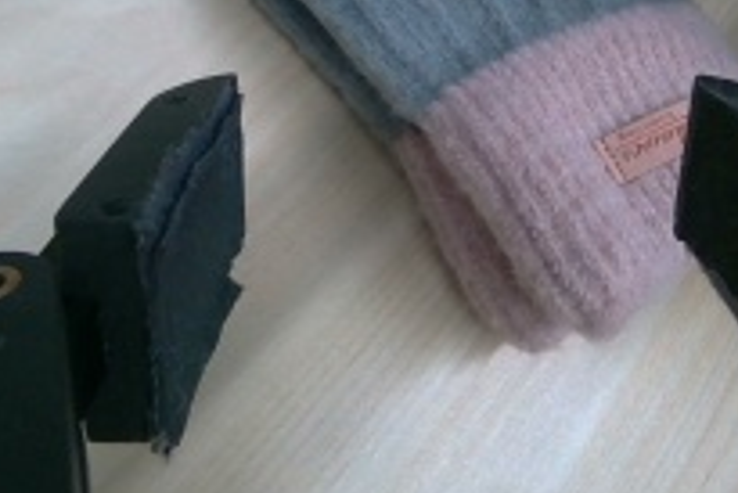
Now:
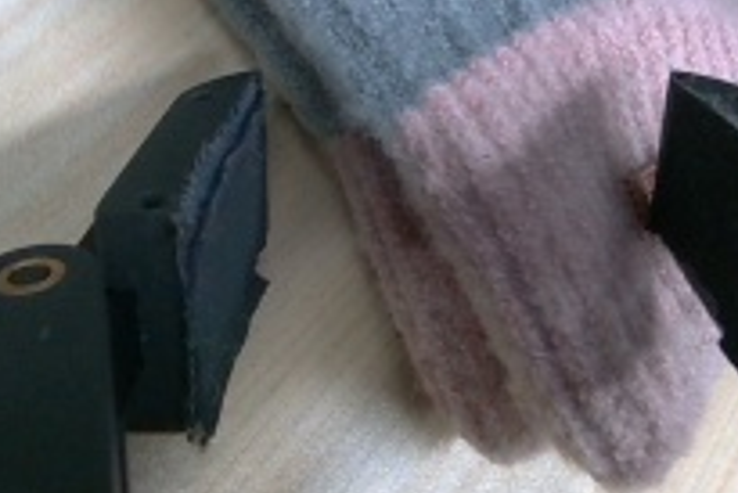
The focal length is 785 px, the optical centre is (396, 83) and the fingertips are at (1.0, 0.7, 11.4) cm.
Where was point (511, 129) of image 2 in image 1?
[499, 107]
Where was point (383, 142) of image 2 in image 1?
[420, 126]
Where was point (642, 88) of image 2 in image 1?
[606, 81]
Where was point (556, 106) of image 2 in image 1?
[534, 94]
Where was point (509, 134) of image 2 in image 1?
[497, 110]
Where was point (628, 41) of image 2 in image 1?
[590, 52]
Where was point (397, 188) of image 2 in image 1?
[433, 155]
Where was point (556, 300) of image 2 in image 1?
[535, 209]
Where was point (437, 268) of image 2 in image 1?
[462, 202]
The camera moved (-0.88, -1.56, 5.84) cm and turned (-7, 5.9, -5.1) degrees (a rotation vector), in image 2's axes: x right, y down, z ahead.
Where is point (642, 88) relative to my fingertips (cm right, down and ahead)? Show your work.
Match in image 1: (606, 81)
Lens distortion: small
With the camera's turn undone = (606, 81) rotated by (7, -5.9, 5.1) degrees = (526, 1)
Parallax in x = 526 - 642 = -116 px
Pixels from centre = 526 - 396 = 130 px
Depth = (focal length * move right - pixels from centre * move ahead) / parallax = (785 * (-0.88) - 130 * 5.84) / (-116) = (-690.8 - 759.2) / (-116) = -1450 / (-116) = 12.5 cm
Right of the camera = (x - centre x) * depth / focal length = (642 - 396) * 12.5 / 785 = 3.9 cm
Down from the camera = (y - centre y) * depth / focal length = (88 - 83) * 12.5 / 785 = 0.1 cm
From the fingertips = (right, down, depth) - fingertips = (3.9, 0.1, 12.5) - (1.0, 0.7, 11.4) = (2.9, -0.6, 1.1) cm
Between the fingers? maybe
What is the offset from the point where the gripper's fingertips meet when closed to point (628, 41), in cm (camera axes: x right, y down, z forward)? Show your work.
Match in image 1: (590, 52)
Lens distortion: small
With the camera's turn undone = (590, 52) rotated by (7, -5.9, 5.1) degrees = (514, -30)
Parallax in x = 514 - 628 = -114 px
Pixels from centre = 514 - 396 = 118 px
Depth = (focal length * move right - pixels from centre * move ahead) / parallax = (785 * (-0.88) - 118 * 5.84) / (-114) = (-690.8 - 689.12) / (-114) = -1379.92 / (-114) = 12.1 cm
Right of the camera = (x - centre x) * depth / focal length = (628 - 396) * 12.1 / 785 = 3.6 cm
Down from the camera = (y - centre y) * depth / focal length = (41 - 83) * 12.1 / 785 = -0.6 cm
From the fingertips = (right, down, depth) - fingertips = (3.6, -0.6, 12.1) - (1.0, 0.7, 11.4) = (2.6, -1.3, 0.7) cm
Between the fingers? maybe
